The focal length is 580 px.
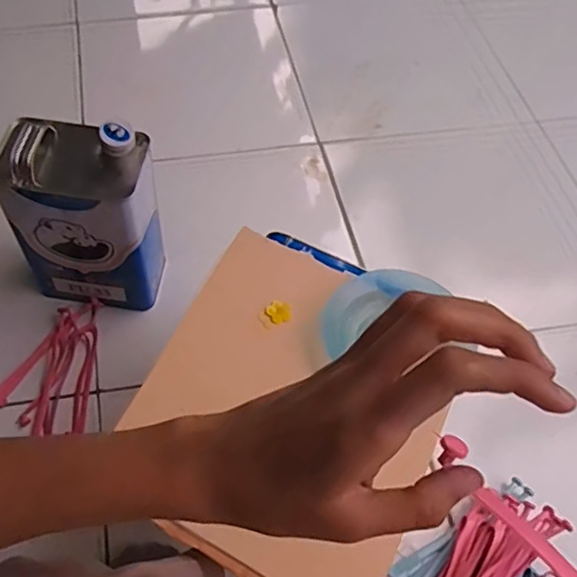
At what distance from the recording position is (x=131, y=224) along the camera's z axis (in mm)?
638

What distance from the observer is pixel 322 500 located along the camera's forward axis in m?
0.219

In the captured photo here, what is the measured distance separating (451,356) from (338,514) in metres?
0.074

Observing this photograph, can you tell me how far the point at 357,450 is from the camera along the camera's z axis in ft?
0.690

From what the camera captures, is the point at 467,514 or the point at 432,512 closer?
the point at 432,512

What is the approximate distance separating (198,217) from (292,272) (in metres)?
0.380

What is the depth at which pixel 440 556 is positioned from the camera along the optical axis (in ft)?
2.158

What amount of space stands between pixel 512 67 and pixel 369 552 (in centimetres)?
100.7

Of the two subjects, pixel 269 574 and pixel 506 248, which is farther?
pixel 506 248

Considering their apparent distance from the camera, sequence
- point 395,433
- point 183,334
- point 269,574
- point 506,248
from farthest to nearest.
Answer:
point 506,248 → point 183,334 → point 269,574 → point 395,433

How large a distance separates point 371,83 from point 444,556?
2.513ft

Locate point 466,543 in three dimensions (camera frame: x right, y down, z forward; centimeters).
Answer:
(18.9, 27.7, 65.2)

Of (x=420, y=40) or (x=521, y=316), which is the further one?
(x=420, y=40)

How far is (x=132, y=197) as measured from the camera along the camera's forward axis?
2.002 ft

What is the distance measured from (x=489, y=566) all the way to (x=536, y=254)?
0.537 meters

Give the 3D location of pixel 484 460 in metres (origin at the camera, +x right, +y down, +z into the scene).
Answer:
(0.254, 0.228, 0.797)

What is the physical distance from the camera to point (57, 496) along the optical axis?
0.800 ft

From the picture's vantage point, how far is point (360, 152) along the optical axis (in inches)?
38.83

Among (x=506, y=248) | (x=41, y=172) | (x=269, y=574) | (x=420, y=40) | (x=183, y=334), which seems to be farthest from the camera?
(x=420, y=40)

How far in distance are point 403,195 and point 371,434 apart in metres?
0.844

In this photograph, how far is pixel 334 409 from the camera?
219 millimetres

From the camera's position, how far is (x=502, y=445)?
31.50 inches

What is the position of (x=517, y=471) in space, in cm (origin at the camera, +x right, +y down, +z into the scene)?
(29.0, 23.7, 78.3)
